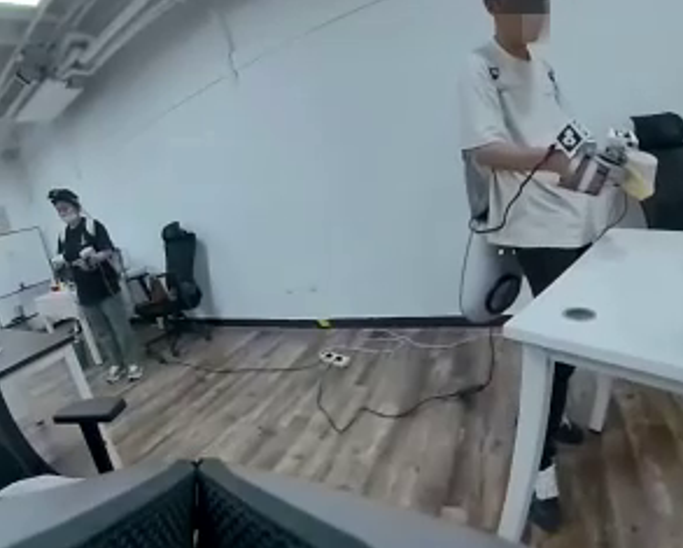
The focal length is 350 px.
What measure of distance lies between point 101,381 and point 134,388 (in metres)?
0.454

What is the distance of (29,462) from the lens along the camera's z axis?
646mm

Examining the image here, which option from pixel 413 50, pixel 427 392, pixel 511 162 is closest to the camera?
pixel 511 162

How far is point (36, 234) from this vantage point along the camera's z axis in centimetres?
393.8

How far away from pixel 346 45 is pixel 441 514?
8.216 feet

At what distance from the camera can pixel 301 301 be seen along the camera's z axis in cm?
288.3

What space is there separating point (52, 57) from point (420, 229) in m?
3.707

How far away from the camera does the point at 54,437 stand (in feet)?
5.218

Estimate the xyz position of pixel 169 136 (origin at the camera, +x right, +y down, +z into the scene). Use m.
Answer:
(-1.482, -1.290, 2.836)

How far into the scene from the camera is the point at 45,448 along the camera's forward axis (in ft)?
4.827

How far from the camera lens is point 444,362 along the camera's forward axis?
2081 millimetres

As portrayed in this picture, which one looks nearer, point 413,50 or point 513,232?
point 513,232

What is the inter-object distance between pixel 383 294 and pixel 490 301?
1182 millimetres

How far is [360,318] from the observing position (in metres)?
2.736

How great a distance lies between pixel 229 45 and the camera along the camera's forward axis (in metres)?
2.412

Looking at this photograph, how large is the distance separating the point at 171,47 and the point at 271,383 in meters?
2.900

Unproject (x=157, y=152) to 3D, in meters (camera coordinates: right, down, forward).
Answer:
(-1.657, -1.187, 2.931)

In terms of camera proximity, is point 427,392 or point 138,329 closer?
point 427,392

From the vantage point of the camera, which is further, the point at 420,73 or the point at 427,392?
the point at 420,73

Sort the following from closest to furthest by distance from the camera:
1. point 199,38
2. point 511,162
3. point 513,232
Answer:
point 511,162, point 513,232, point 199,38

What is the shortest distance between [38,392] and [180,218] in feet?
6.860

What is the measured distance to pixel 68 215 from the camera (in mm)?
2127

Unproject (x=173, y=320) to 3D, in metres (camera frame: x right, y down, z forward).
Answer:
(-1.636, 0.469, 3.221)
